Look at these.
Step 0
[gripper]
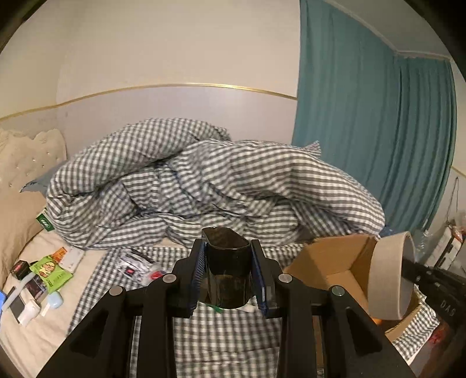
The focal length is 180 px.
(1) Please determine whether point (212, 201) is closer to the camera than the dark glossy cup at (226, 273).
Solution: Nope.
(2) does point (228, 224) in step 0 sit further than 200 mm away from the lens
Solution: Yep.
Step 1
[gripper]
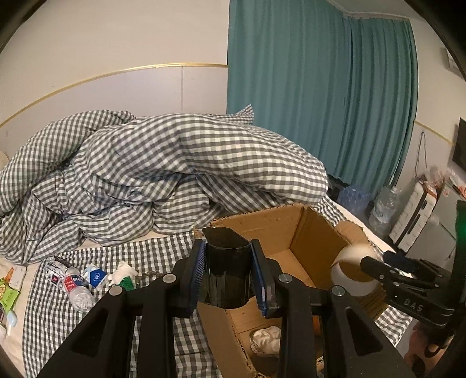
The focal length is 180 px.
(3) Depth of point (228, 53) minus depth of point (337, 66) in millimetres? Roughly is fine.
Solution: -378 mm.
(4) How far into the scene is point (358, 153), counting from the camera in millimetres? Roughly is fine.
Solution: 1863 mm.
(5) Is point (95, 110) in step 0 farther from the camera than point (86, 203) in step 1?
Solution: Yep.
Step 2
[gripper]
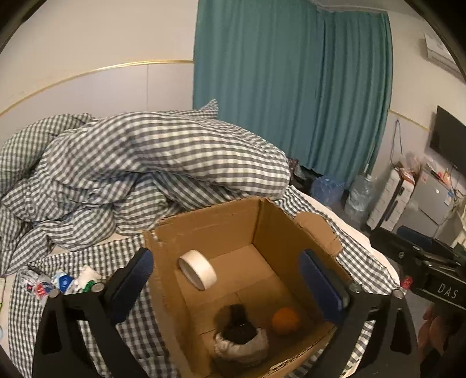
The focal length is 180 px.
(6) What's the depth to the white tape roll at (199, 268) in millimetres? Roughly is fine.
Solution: 295 mm.
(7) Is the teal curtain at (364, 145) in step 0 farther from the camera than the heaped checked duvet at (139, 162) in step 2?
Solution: Yep.
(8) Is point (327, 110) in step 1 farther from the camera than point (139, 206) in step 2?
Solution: Yep.
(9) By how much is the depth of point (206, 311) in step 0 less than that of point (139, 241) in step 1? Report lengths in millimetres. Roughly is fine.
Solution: 102 mm.
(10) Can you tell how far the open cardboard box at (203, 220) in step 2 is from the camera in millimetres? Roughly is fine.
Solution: 339 mm.
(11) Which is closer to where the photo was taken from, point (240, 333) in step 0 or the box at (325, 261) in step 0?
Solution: Point (240, 333) in step 0.
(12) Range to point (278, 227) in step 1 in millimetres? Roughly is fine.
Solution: 390 mm.
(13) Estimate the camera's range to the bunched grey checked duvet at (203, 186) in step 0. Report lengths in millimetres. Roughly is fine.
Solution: 476 mm.
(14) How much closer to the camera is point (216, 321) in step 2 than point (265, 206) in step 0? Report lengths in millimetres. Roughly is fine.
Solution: 263 mm.
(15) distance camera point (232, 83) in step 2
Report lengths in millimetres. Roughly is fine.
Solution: 1350 mm.
